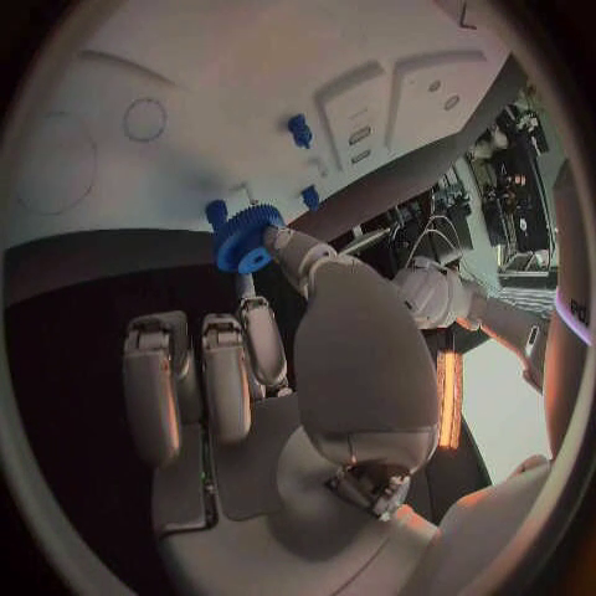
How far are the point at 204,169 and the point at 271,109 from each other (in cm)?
6.2

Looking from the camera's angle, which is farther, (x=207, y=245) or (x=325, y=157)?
(x=207, y=245)

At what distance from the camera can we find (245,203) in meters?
0.177

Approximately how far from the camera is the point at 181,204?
0.124m

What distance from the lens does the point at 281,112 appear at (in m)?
0.090

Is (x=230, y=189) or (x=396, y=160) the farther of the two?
(x=396, y=160)

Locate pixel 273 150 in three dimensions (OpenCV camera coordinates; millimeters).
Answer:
(-17, -102, 124)

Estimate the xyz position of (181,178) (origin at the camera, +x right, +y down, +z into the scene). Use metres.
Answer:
(-0.085, -0.074, 0.100)

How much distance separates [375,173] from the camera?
0.231 m

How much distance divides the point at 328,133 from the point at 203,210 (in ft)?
0.443

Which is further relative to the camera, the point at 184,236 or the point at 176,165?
the point at 184,236

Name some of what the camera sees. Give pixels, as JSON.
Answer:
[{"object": "gear", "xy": [247, 235]}, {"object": "board", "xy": [186, 63]}]

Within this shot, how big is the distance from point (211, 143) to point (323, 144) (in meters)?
0.103

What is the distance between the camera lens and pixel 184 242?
0.637 feet

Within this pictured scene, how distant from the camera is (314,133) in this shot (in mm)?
120

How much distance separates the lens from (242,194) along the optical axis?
0.528 ft

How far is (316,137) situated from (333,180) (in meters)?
0.096

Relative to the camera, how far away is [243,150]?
0.110 meters
